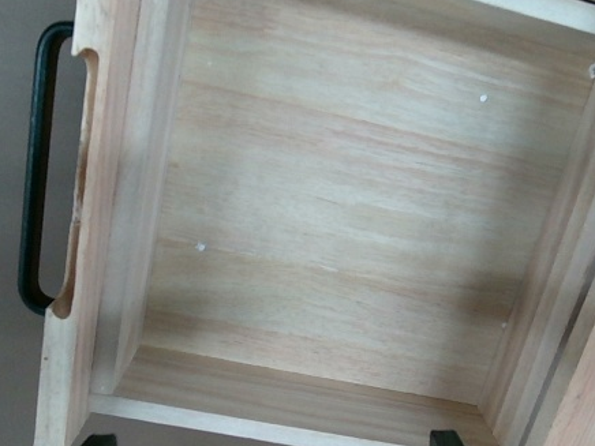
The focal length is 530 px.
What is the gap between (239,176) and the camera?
1.157 ft

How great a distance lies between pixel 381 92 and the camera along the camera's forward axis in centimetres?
34.1

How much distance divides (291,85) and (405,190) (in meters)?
0.103

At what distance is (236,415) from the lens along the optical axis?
0.326 meters

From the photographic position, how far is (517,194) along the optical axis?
1.184ft

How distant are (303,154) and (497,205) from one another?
0.138m

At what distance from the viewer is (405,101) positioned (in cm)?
34.3

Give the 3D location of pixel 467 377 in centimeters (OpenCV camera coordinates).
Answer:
(13.0, 11.8, 39.8)

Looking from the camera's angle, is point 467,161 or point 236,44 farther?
point 467,161

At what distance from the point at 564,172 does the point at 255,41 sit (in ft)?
0.727

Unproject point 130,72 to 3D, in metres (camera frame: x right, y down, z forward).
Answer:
(-0.080, -0.072, 0.259)

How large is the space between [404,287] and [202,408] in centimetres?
16.1

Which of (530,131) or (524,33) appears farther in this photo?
(530,131)

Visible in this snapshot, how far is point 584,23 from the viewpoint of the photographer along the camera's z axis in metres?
0.270

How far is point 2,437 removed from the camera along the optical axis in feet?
2.082

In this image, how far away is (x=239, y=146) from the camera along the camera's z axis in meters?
0.348

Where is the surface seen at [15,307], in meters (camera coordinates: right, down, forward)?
(-0.316, 0.095, 0.594)

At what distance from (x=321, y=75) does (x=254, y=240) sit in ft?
0.385

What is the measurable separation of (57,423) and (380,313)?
8.58 inches

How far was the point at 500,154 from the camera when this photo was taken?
1.159 feet

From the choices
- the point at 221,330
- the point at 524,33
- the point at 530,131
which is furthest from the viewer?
the point at 221,330

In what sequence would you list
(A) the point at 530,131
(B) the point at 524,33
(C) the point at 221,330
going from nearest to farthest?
(B) the point at 524,33 → (A) the point at 530,131 → (C) the point at 221,330

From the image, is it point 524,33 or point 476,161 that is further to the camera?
point 476,161
